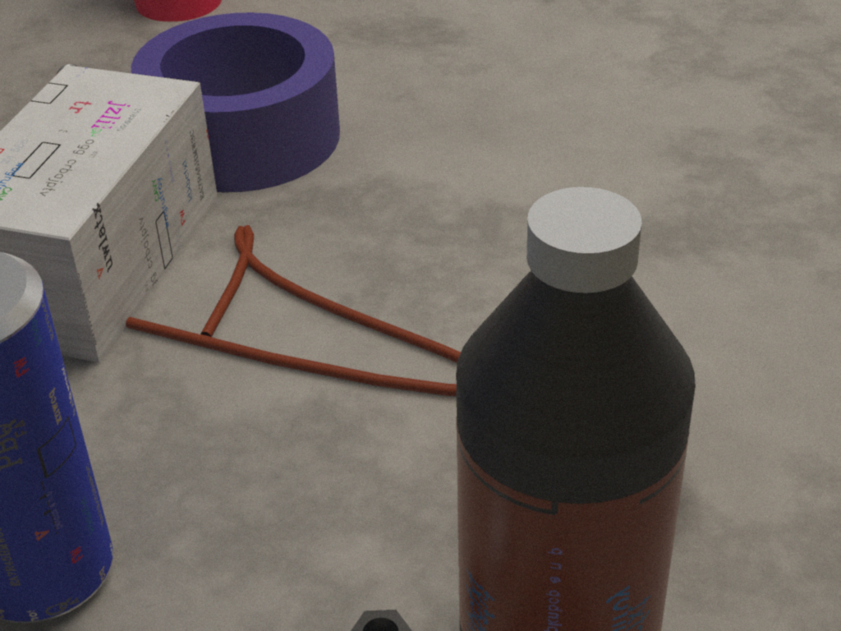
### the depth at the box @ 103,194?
22.3 inches

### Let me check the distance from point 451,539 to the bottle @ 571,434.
6.1 inches

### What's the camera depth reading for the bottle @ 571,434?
14.1 inches

